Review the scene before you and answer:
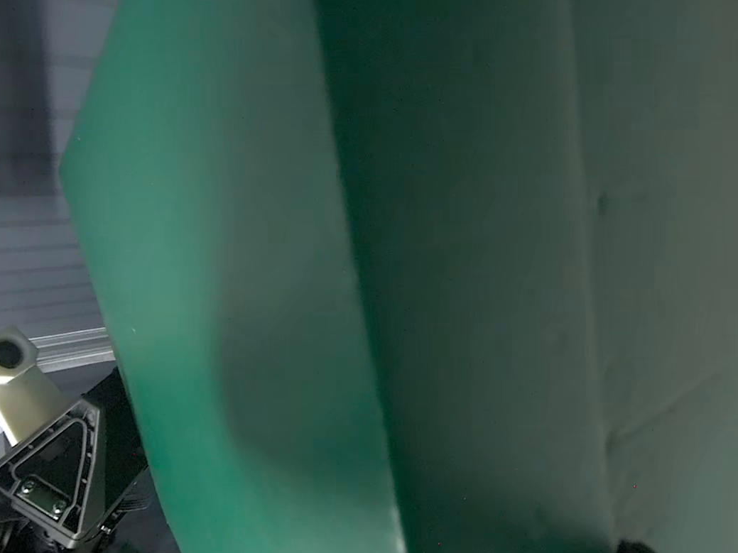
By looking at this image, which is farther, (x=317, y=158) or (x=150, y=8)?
(x=150, y=8)

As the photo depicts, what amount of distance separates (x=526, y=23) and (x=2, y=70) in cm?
42.6

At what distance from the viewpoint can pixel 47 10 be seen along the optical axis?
1.107ft

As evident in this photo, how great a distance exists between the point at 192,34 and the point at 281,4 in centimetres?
2.9

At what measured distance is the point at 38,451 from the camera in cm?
29.8

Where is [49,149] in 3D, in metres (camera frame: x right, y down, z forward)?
(-0.285, -0.105, 0.444)

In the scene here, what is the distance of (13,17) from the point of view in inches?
13.17

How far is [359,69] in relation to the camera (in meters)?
0.06

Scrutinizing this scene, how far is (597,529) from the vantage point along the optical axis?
84 mm

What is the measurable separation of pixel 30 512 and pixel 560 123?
0.36 meters

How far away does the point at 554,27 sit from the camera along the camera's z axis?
0.07 metres

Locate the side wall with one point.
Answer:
(461,248)

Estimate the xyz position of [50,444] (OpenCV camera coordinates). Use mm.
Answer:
(-197, 98, 299)

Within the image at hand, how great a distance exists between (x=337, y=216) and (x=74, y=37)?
0.40m

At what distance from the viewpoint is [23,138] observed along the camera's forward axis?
1.388 ft

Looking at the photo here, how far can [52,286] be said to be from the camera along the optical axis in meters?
0.65
